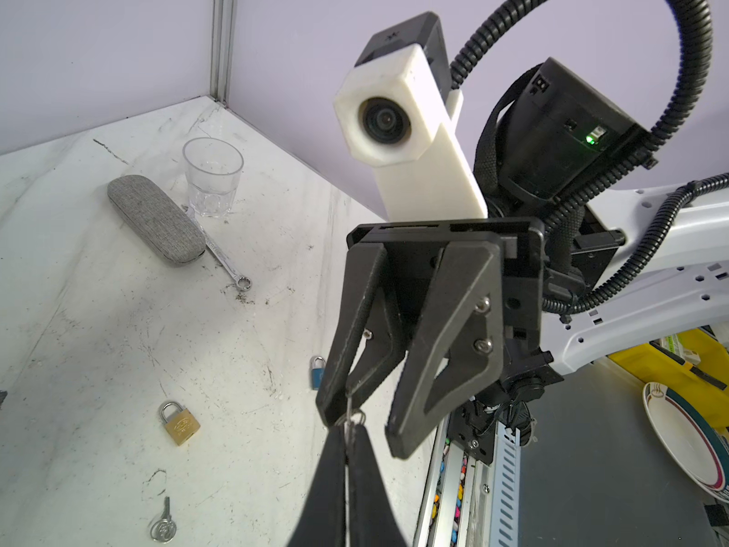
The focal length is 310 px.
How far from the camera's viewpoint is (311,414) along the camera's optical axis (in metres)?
0.384

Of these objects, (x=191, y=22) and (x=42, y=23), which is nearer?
(x=42, y=23)

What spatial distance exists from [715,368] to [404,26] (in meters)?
0.959

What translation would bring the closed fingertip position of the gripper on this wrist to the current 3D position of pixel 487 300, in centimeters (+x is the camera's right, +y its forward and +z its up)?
(5.8, 4.0, 3.9)

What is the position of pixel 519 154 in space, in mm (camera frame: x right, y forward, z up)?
(89, 183, 65)

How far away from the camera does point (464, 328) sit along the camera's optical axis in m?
0.144

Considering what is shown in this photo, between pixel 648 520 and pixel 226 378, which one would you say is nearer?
pixel 226 378

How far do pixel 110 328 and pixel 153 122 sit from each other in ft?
1.333

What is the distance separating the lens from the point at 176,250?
1.309ft

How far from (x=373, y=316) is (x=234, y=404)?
27.4cm

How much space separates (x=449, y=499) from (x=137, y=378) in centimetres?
39.6

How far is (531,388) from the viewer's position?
1.340ft

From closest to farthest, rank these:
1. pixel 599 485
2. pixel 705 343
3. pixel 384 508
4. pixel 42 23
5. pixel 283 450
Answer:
pixel 384 508 → pixel 283 450 → pixel 42 23 → pixel 599 485 → pixel 705 343

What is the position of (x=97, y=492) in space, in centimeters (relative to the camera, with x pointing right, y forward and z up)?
(-23.9, 26.6, -18.3)

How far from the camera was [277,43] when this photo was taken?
619 millimetres

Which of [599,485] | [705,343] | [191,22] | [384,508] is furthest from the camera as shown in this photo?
[705,343]

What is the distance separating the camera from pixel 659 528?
1.679ft

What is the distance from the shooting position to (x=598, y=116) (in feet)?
0.527

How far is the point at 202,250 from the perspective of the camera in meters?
0.425

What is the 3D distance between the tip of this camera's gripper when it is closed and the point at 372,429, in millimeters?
342

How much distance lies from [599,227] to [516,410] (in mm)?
346

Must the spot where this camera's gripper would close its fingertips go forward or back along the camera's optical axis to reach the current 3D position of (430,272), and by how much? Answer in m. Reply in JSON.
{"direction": "forward", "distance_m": 0.060}

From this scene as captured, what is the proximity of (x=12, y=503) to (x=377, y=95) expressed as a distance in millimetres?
401

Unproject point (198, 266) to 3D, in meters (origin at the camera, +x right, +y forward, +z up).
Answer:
(-0.240, 0.431, 0.009)

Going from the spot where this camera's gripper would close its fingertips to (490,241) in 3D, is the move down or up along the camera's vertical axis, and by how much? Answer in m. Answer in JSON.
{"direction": "up", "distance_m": 0.062}

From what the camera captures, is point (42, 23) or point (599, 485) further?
point (599, 485)

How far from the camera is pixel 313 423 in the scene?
37.9cm
